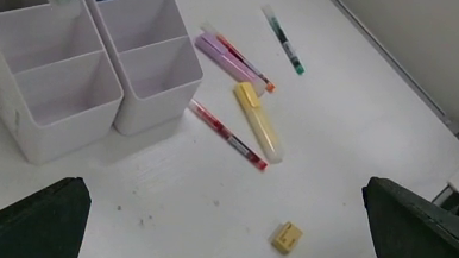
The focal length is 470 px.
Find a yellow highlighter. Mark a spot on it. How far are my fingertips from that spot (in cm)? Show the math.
Where the fingertips would meet: at (226, 187), depth: about 14.9 cm
Yellow highlighter: at (245, 93), depth: about 62.1 cm
Forward = object depth - fingertip depth = 62.1 - 14.9 = 47.2 cm
Right of the fingertips: about 0.7 cm
Down from the fingertips: about -7.3 cm
Straight-line distance = sqrt(forward^2 + right^2 + down^2) = sqrt(47.2^2 + 0.7^2 + (-7.3)^2) = 47.8 cm
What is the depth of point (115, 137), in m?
0.516
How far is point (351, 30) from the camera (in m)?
0.842
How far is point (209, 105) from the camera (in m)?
0.600
